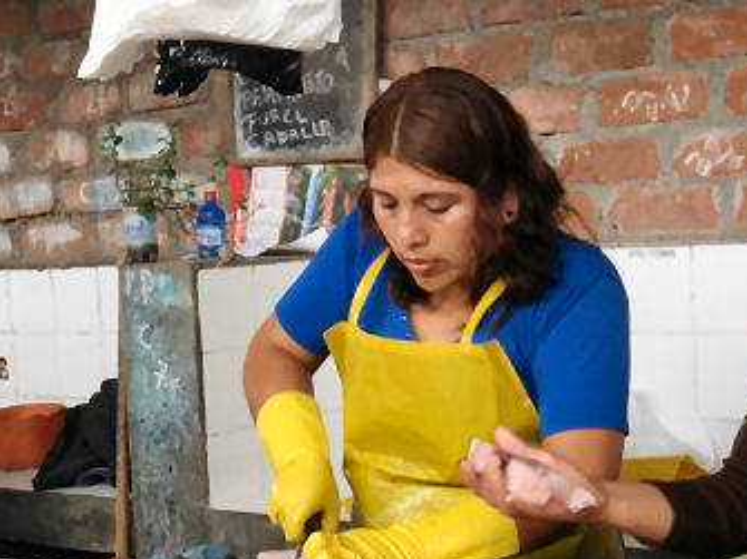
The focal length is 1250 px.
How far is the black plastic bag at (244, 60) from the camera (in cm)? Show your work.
Edges: (156, 68), (303, 68)
Actual size ≈ 23.3 cm
Size in pixels = 303 - 156 = 147 px
Depth = focal length × actual size / size in pixels = 1250 × 23.3 / 147 = 198.1 cm
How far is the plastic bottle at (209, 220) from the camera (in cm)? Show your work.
Edges: (210, 190), (210, 259)
Actual size ≈ 23.0 cm
Size in pixels = 259 - 190 = 69 px
Depth = focal length × actual size / size in pixels = 1250 × 23.0 / 69 = 416.7 cm
